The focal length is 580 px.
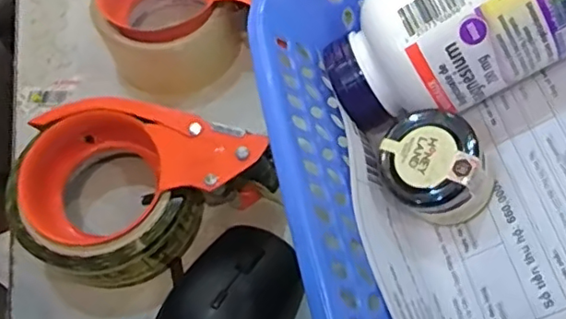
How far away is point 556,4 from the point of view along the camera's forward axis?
0.216 metres

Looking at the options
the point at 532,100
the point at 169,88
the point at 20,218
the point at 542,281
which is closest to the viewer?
the point at 542,281

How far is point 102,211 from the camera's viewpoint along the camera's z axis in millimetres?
390

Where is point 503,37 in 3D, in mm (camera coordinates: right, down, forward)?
(88, -49, 224)

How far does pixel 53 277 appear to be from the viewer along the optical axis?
36.6 cm

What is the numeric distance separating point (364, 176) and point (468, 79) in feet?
0.198

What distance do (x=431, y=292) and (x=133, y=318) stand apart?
0.614 ft

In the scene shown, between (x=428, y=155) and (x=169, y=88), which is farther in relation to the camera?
(x=169, y=88)

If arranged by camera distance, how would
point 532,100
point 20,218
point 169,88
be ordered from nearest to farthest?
point 532,100
point 20,218
point 169,88

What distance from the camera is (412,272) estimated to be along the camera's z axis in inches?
9.53

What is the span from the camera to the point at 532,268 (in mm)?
235

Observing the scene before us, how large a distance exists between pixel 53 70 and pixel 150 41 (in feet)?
0.311

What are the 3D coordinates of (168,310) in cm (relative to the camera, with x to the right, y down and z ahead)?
(-6.3, 8.4, 32.8)

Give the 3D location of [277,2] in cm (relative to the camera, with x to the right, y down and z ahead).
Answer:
(-0.2, -7.3, 27.1)

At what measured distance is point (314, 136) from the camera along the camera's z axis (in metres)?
0.248

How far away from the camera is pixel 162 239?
33.1 cm

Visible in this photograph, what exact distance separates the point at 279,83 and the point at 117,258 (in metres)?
0.142

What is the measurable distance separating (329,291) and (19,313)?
0.780ft

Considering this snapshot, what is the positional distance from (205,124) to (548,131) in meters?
0.184

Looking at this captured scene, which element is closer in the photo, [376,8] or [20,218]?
[376,8]

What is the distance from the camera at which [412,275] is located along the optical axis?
241 mm

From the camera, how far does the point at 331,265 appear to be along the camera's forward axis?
21.0cm
